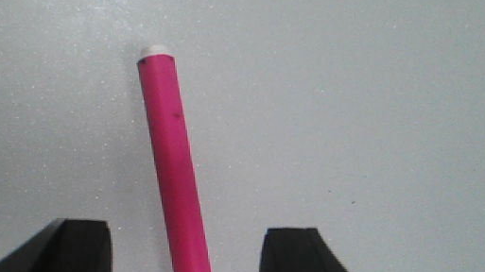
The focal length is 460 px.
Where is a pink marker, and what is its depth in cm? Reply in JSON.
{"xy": [191, 267], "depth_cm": 18.3}
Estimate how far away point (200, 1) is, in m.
0.21
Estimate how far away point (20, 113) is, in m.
0.20
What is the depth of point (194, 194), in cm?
18.8
